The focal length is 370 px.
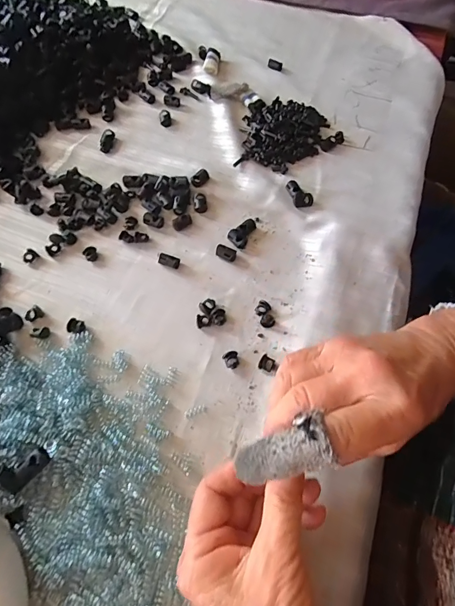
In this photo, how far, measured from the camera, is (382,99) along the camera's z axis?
0.43 m

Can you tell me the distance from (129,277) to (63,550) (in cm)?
20.7

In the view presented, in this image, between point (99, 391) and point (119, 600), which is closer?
point (119, 600)

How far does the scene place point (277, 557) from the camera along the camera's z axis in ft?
0.63

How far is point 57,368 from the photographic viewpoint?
1.021 feet

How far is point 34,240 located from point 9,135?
14.4 cm

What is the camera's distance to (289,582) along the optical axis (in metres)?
0.19

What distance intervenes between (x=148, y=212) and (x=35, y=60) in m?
0.25

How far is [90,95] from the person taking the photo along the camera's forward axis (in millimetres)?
450

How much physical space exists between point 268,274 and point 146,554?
0.757ft

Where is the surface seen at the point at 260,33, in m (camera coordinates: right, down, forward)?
(0.049, -0.397, 0.504)

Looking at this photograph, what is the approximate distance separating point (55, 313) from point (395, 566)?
1.171ft

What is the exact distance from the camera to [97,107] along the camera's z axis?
17.72 inches

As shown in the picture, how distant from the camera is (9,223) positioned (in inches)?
15.21

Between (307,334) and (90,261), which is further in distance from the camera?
(90,261)

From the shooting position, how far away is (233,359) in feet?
1.03

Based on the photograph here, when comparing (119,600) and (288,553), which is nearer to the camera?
(288,553)

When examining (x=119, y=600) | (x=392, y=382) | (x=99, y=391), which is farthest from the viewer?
(x=99, y=391)

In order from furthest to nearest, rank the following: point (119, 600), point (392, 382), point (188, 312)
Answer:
point (188, 312), point (119, 600), point (392, 382)

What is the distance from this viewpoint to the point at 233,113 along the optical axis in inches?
17.14

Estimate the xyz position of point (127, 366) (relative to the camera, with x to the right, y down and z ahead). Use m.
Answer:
(-0.081, 0.050, 0.318)

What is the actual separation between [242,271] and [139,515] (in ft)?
0.68

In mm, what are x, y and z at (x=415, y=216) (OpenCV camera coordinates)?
(195, -90, 361)
